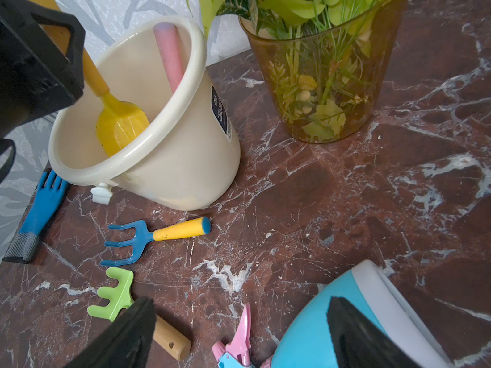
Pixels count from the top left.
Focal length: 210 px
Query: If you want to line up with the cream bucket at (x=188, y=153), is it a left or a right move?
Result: Left
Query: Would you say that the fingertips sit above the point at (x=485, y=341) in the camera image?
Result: Yes
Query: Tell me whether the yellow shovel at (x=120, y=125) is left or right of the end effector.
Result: Left
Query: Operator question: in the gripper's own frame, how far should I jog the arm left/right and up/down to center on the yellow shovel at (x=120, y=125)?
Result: Left 14.9 centimeters and up 3.6 centimeters
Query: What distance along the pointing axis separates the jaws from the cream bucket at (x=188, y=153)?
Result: 16.2 centimeters
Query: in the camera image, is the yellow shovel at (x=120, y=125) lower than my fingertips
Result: No
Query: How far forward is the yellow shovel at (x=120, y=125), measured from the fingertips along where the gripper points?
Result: 19.7 centimeters
